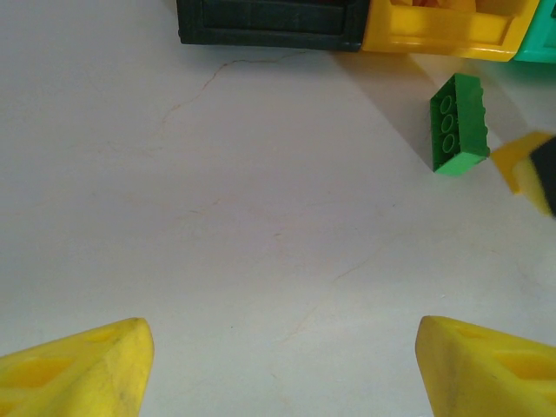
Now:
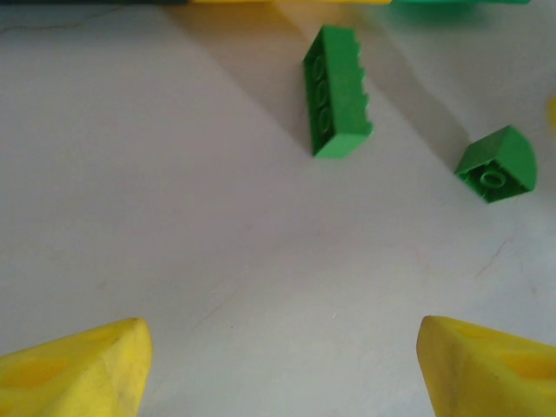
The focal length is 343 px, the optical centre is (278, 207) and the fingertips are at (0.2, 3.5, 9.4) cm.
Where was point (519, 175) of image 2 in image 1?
out of view
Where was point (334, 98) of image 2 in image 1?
[460, 126]
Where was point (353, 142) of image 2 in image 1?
[471, 162]
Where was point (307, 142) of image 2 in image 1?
[429, 160]
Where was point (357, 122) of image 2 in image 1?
[478, 145]
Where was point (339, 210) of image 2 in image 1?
[451, 216]
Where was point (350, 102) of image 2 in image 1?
[473, 130]
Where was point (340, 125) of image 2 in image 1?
[464, 146]
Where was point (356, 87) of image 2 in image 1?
[479, 120]
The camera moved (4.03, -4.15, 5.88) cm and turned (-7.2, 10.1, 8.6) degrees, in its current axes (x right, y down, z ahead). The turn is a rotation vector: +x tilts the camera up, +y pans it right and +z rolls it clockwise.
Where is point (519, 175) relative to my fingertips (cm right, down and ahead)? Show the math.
In image 1: out of view, so can't triangulate
Estimated depth ≈ 19.3 cm
Right of the camera = (x - centre x) * depth / focal length = (519 - 278) * 19.3 / 343 = 13.6 cm
Down from the camera = (y - centre y) * depth / focal length = (175 - 207) * 19.3 / 343 = -1.8 cm
From the fingertips = (right, down, depth) - fingertips = (13.6, -1.8, 19.3) - (0.2, 3.5, 9.4) = (13.4, -5.3, 9.9) cm
If I closed now, would that point be between the fingertips? no
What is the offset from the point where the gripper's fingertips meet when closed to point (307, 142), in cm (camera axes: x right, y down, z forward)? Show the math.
In image 1: (429, 160)
Lens distortion: small
Corrected for the turn = (429, 160) rotated by (7.2, -10.1, -8.6) degrees = (353, 102)
Disparity in x = 353 - 307 = 46 px
Pixels from centre = 353 - 278 = 75 px
Depth = (focal length * move right - pixels from centre * move ahead) / disparity = (343 * 4.03 - 75 * 5.88) / 46 = (1382.29 - 441) / 46 = 941.29 / 46 = 20.5 cm
Right of the camera = (x - centre x) * depth / focal length = (307 - 278) * 20.5 / 343 = 1.7 cm
Down from the camera = (y - centre y) * depth / focal length = (142 - 207) * 20.5 / 343 = -3.9 cm
From the fingertips = (right, down, depth) - fingertips = (1.7, -3.9, 20.5) - (0.2, 3.5, 9.4) = (1.5, -7.4, 11.1) cm
If I closed now, would that point be between the fingertips? no
